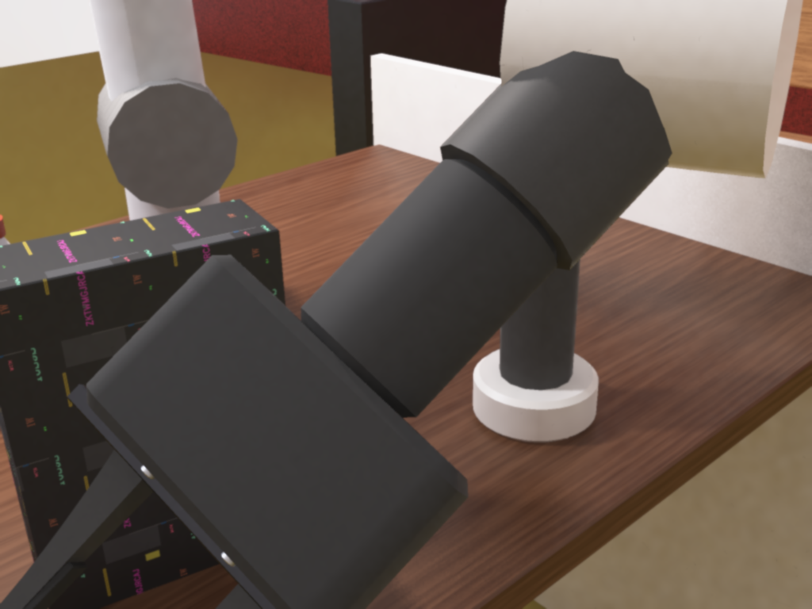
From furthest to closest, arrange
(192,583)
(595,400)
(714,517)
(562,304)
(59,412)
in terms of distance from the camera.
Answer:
(714,517)
(595,400)
(562,304)
(192,583)
(59,412)

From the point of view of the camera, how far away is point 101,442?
0.517 meters

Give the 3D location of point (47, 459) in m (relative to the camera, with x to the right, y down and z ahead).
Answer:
(-0.189, 0.082, 0.505)

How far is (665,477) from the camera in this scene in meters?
0.673

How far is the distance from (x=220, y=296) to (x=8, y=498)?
0.460m

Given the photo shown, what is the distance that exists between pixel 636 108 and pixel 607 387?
520 mm

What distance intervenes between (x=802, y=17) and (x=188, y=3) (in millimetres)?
1553

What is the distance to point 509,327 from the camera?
27.18 inches

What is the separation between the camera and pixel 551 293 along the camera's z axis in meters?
0.665

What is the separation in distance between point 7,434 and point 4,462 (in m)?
0.225

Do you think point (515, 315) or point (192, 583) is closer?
point (192, 583)

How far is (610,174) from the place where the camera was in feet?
0.901

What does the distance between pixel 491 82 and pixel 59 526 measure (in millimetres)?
824

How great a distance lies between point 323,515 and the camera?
0.832ft

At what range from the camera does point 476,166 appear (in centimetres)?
28.0

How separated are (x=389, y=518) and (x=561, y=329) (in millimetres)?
447

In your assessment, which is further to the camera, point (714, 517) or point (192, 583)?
point (714, 517)

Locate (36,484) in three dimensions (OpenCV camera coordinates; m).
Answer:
(-0.196, 0.095, 0.507)

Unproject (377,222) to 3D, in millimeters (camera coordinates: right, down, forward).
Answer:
(-33, -95, 1103)

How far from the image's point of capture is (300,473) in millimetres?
257

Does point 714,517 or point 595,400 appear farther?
point 714,517

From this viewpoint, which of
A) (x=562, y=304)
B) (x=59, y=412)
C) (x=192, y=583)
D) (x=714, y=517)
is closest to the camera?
(x=59, y=412)

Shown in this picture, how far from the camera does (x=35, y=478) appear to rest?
506mm
